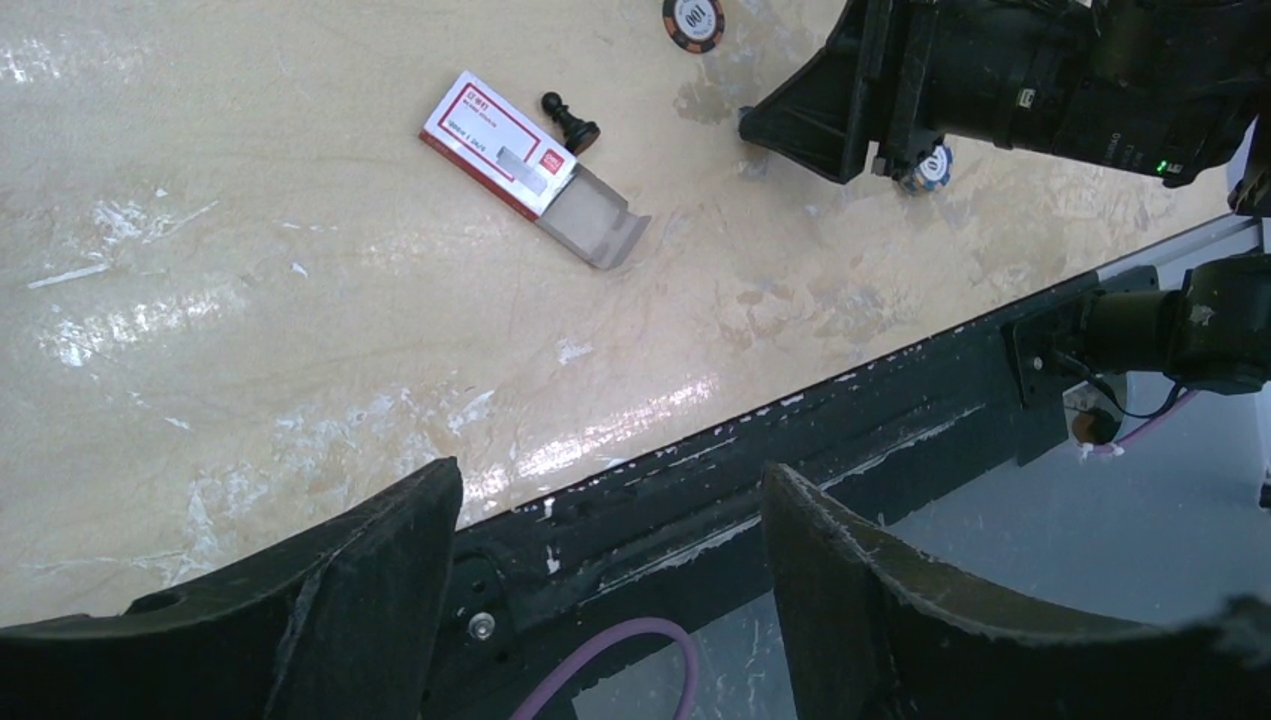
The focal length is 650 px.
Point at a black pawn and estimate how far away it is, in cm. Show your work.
Pixel: (580, 128)
Opposite edges: (541, 105), (591, 144)
Size in the image = sqrt((591 - 541)^2 + (144 - 105)^2) = 63 px
True size: about 3.3 cm
Distance from the camera = focal length * true size / size in the image = 650 * 3.3 / 63 = 34.0 cm
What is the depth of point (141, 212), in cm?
26.3
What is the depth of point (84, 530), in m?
0.260
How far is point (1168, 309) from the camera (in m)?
0.460
